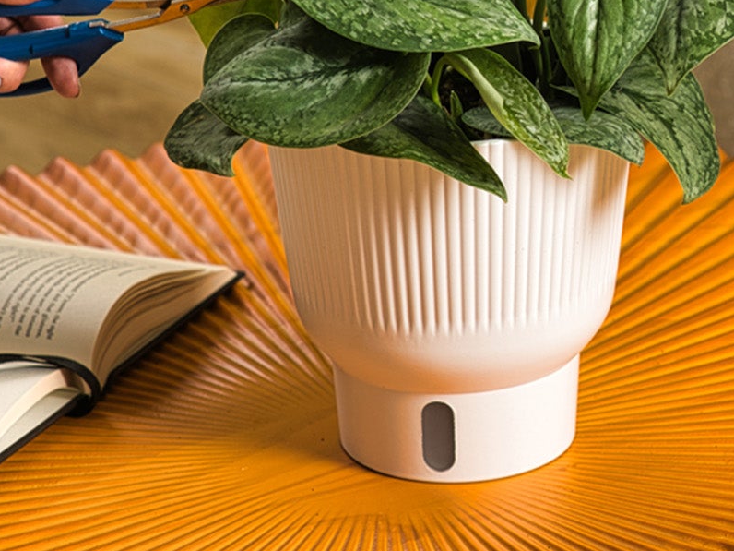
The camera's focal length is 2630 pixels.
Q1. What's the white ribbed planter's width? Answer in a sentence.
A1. The width across the white ribbed planter works out to 6.3 in.

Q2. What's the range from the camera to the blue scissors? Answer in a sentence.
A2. The distance from the camera to the blue scissors is 51.0 in.

